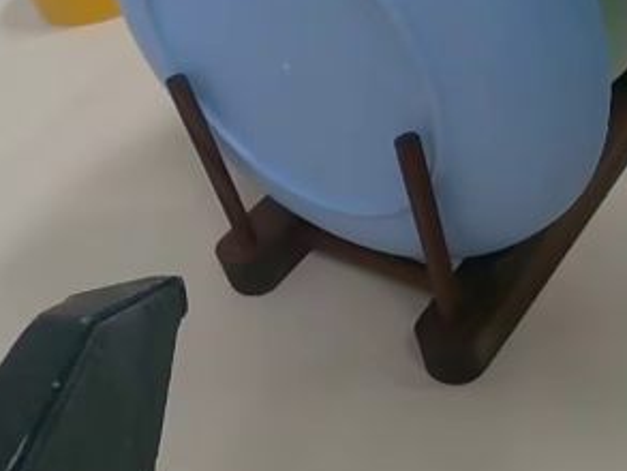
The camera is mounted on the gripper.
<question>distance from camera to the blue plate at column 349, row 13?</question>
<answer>Approx. 21.2 cm</answer>
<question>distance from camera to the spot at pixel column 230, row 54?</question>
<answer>Approx. 25.9 cm</answer>
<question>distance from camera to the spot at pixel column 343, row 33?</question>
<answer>Approx. 21.8 cm</answer>
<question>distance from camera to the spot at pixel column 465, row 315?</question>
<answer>Approx. 26.6 cm</answer>
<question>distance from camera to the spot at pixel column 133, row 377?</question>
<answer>Approx. 8.9 cm</answer>
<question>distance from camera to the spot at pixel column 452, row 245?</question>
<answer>Approx. 26.1 cm</answer>
